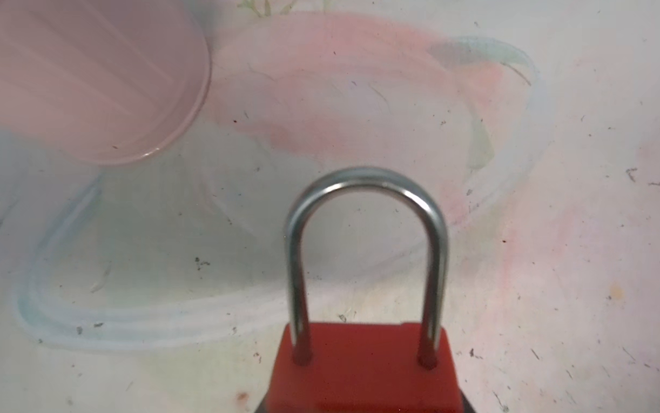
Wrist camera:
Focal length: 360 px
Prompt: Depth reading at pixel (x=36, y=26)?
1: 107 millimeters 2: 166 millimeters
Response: 1

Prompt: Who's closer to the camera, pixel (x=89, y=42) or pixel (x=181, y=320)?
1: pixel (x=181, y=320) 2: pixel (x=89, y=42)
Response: 2

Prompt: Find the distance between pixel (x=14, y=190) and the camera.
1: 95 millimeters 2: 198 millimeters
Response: 2

